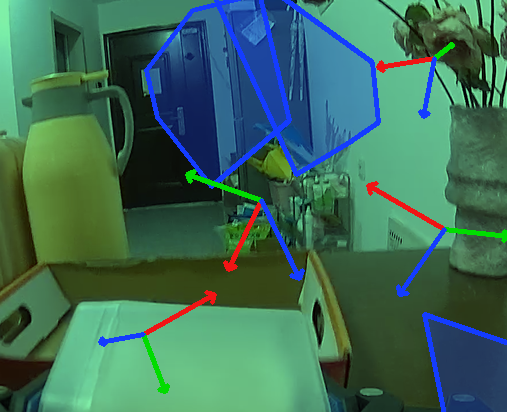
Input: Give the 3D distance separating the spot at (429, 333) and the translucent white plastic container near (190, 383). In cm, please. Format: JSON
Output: {"estimate_cm": 38.3}
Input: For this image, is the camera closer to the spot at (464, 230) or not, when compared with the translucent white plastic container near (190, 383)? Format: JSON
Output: {"estimate": false}
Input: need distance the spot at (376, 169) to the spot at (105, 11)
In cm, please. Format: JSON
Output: {"estimate_cm": 393.9}
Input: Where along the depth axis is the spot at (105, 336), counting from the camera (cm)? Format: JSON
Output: {"estimate_cm": 11.3}
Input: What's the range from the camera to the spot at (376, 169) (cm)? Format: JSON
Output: {"estimate_cm": 172.6}
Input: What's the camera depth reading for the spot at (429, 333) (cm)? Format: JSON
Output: {"estimate_cm": 41.3}
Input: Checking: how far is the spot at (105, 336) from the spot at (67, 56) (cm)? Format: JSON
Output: {"estimate_cm": 436.7}
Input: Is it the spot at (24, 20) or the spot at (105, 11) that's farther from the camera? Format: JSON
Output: {"estimate": "spot at (105, 11)"}
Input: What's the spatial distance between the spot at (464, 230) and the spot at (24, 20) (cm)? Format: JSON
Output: {"estimate_cm": 313.9}
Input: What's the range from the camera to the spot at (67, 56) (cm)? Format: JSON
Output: {"estimate_cm": 379.1}
